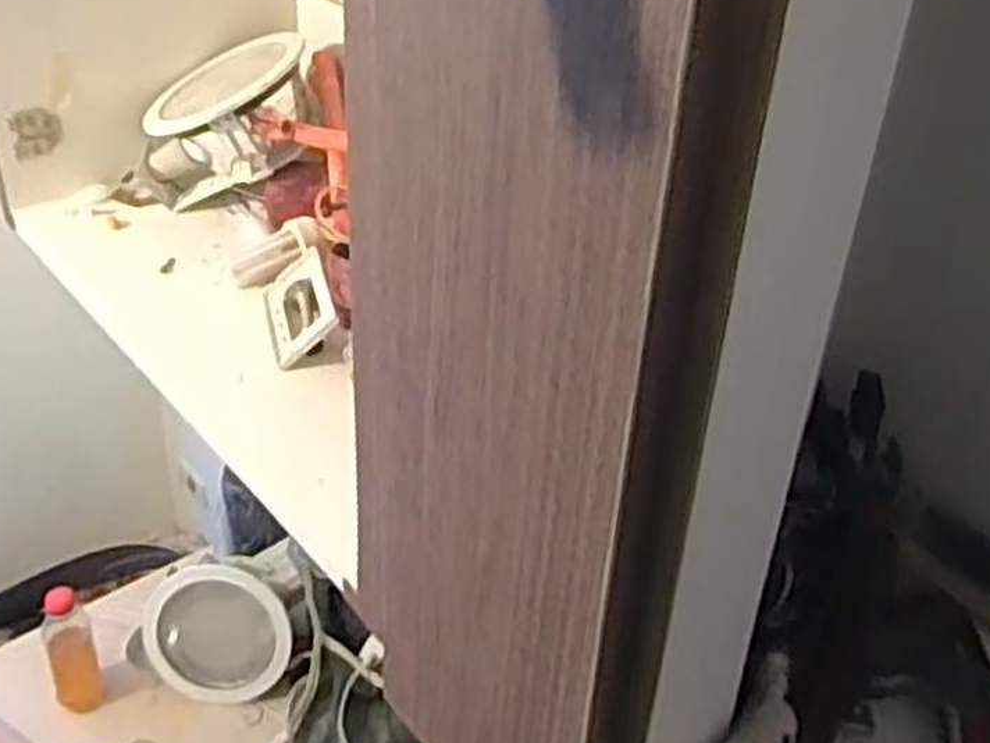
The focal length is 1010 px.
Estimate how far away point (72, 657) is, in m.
1.218
